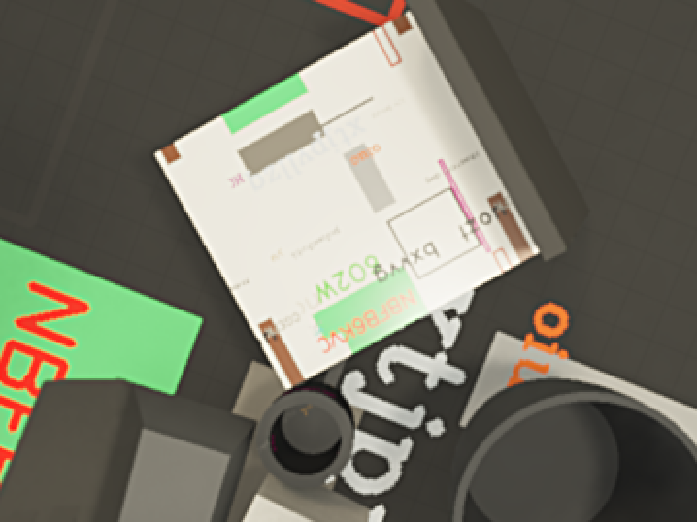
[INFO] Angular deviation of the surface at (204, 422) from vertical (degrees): 0 degrees
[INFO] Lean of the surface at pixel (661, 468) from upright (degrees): 6 degrees
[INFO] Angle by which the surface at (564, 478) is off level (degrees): 0 degrees
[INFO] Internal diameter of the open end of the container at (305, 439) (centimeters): 2.3 cm
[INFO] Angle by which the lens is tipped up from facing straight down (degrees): 3 degrees
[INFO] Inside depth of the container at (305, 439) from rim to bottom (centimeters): 2.5 cm
